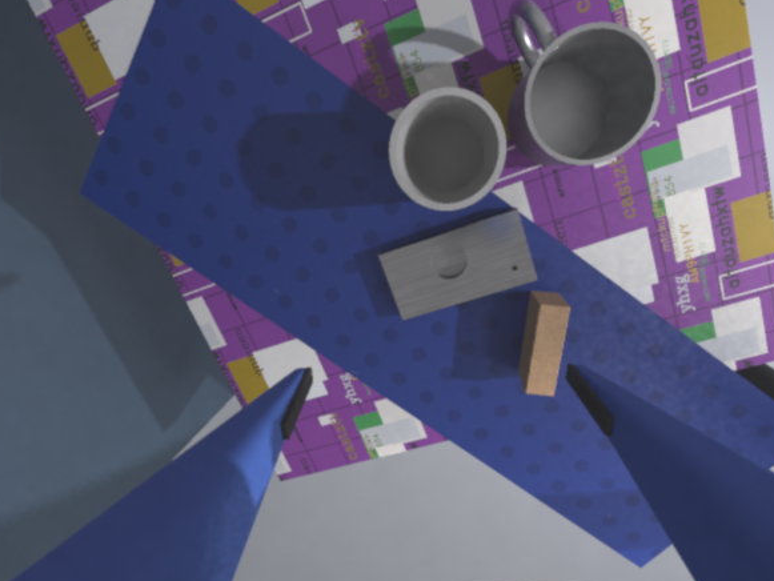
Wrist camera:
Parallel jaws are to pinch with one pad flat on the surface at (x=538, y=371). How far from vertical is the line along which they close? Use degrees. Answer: 0°.
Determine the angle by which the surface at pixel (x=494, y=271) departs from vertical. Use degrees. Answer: 90°.
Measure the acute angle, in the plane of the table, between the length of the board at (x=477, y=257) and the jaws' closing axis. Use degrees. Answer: 19°.
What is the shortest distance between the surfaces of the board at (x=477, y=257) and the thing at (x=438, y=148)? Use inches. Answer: 1 inch.
